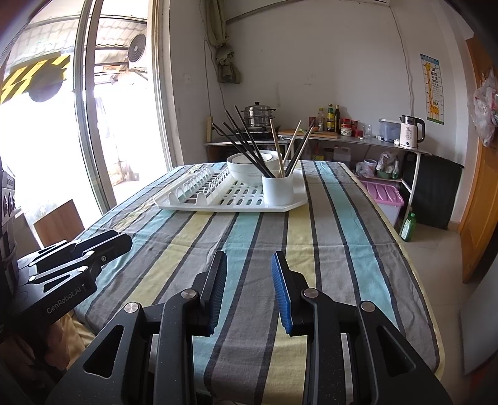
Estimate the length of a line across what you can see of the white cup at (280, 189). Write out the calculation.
Physical span ≈ 6.4 cm
Opposite edges: (263, 191), (293, 189)
Span in pixels = √((293 - 263)² + (191 - 189)²) = 30 px
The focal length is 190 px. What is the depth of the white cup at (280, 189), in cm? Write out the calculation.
Depth = focal length · physical span / span in pixels = 190 · 6.4 / 30 = 40.5 cm
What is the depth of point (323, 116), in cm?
148.0
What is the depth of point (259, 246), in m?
0.308
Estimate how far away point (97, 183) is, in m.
0.891
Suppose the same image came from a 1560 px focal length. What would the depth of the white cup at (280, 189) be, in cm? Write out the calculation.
Depth = focal length · physical span / span in pixels = 1560 · 6.4 / 30 = 332.8 cm
